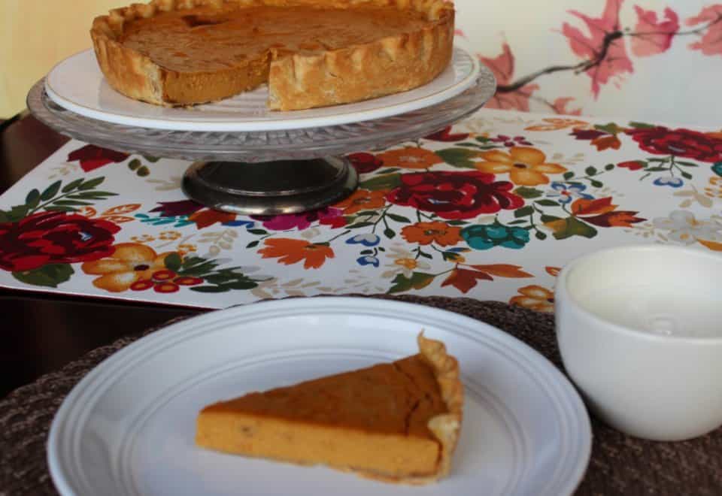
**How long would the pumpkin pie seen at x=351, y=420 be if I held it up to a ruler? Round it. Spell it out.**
Twelve centimetres.

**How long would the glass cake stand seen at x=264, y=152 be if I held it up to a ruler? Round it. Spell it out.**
Thirty centimetres.

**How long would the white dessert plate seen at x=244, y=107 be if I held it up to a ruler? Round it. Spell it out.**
Twenty-eight centimetres.

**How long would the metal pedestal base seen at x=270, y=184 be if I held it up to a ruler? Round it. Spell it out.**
Twelve centimetres.

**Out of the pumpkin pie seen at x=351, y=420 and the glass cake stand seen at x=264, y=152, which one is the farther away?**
The glass cake stand.

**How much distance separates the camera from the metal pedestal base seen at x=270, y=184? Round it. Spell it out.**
Ninety-four centimetres.

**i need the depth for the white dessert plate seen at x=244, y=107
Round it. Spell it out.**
Ninety-four centimetres.

